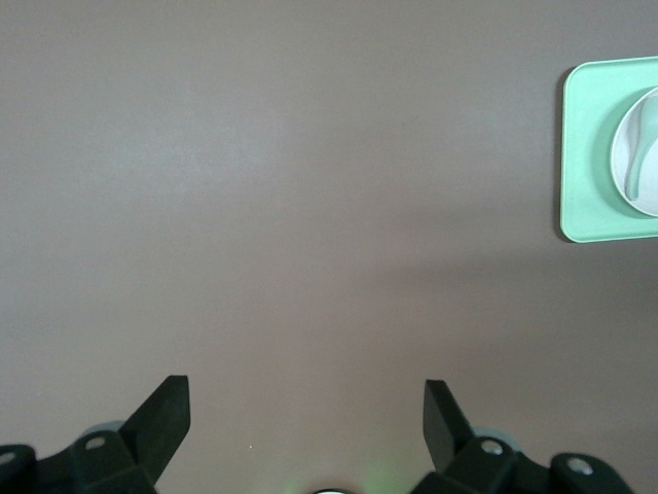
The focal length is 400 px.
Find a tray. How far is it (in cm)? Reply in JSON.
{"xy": [601, 90], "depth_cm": 58.8}
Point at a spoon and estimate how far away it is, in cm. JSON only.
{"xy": [638, 159], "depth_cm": 60.0}
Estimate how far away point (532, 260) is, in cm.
63.7
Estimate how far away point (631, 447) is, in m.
0.700
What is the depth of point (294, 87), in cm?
58.6
